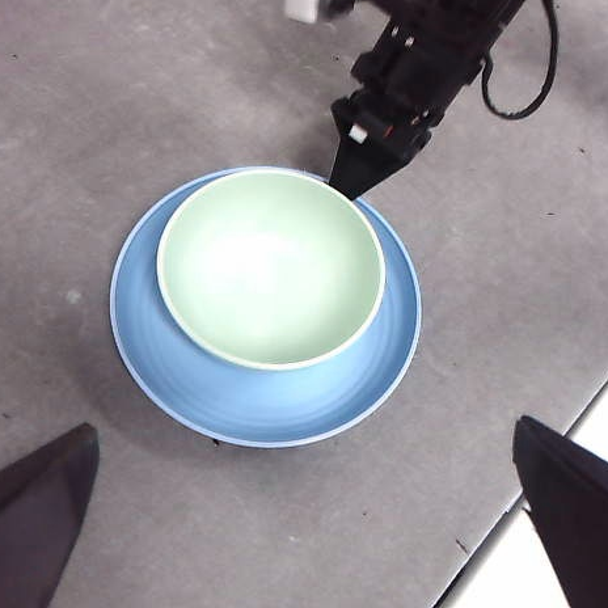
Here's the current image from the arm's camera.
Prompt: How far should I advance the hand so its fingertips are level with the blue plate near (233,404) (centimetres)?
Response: 21.0

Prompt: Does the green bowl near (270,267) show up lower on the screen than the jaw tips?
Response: no

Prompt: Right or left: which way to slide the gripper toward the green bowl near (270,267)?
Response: left

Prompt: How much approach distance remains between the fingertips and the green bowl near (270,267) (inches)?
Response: 11.2

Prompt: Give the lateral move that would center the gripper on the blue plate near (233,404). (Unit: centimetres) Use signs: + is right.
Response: -4.6

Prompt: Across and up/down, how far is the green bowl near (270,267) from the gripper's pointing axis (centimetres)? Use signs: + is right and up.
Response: [-2.7, -5.5]

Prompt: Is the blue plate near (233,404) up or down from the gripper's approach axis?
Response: down

